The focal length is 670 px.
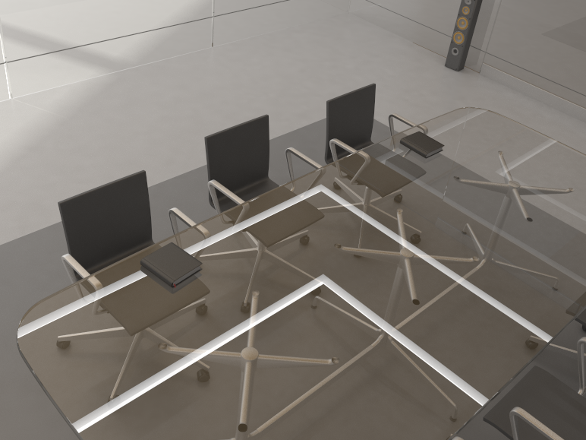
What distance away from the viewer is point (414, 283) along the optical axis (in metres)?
2.76

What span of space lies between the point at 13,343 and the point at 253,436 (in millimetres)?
1629

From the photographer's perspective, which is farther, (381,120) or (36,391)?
(381,120)

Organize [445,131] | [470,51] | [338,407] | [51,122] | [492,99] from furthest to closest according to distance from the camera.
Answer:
[470,51] → [492,99] → [51,122] → [445,131] → [338,407]

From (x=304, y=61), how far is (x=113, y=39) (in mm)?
1704

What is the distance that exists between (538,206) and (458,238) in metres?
0.56

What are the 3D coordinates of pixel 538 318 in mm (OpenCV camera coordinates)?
(978, 390, 2671)

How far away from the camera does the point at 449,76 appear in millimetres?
6193

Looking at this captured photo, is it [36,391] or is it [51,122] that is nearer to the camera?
[36,391]

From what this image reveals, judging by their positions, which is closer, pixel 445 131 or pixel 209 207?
pixel 445 131

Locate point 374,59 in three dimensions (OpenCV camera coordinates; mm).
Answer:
(771, -1512, 6307)

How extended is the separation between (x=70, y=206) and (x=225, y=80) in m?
3.02

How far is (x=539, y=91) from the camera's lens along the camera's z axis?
19.5ft

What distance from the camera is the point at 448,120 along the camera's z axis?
393 centimetres

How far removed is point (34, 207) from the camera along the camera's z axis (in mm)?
4036

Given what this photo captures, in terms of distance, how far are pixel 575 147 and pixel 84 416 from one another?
4521 mm

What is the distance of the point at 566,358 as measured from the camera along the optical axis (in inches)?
138

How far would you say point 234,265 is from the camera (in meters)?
2.73

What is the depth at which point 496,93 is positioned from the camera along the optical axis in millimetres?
6003

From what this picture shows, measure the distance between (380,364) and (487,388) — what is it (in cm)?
38

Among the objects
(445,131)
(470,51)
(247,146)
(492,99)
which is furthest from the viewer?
(470,51)

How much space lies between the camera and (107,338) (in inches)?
93.0

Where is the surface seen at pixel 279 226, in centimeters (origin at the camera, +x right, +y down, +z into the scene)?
(-6, 3, 296)
